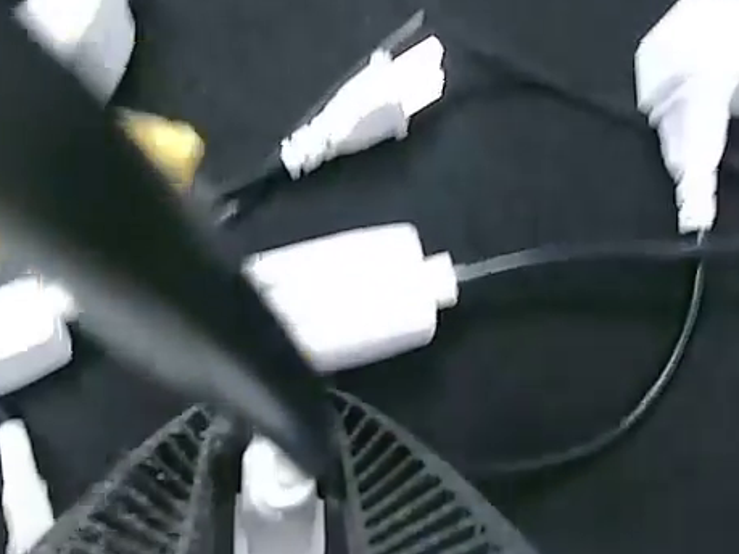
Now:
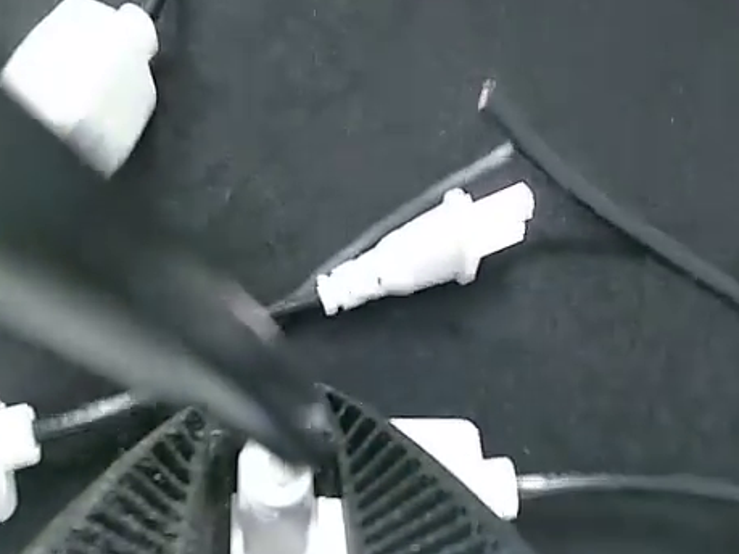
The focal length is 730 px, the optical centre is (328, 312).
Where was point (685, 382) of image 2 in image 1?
[588, 185]
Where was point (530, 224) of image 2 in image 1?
[446, 80]
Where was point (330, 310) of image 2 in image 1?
[295, 175]
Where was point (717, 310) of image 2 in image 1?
[609, 126]
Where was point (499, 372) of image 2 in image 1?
[437, 201]
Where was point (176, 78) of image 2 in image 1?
[146, 15]
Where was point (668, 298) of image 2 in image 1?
[568, 123]
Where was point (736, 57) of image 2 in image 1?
out of view
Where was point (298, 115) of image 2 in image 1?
[248, 28]
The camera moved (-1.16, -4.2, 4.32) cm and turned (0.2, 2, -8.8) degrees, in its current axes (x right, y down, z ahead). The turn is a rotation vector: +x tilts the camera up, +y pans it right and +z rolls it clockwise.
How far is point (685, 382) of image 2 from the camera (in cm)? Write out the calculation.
In image 1: (588, 185)
Lens distortion: small
Without the rotation = (588, 185) rotated by (-0.2, -2, 8.8) degrees = (575, 228)
Parallax in y = 228 - 382 = -154 px
Pixels from centre = 228 - 312 = -84 px
Depth = (focal length × move down - pixels from centre × move ahead) / parallax = (730 × (-4.2) - (-84) × 4.32) / (-154) = (-3066 - (-362.88)) / (-154) = -2703.12 / (-154) = 17.6 cm
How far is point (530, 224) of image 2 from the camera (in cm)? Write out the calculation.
In image 1: (446, 80)
Lens distortion: small
Without the rotation = (446, 80) rotated by (-0.2, -2, 8.8) degrees = (454, 103)
Parallax in y = 103 - 224 = -121 px
Pixels from centre = 103 - 312 = -209 px
Depth = (focal length × move down - pixels from centre × move ahead) / parallax = (730 × (-4.2) - (-209) × 4.32) / (-121) = (-3066 - (-902.88)) / (-121) = -2163.12 / (-121) = 17.9 cm
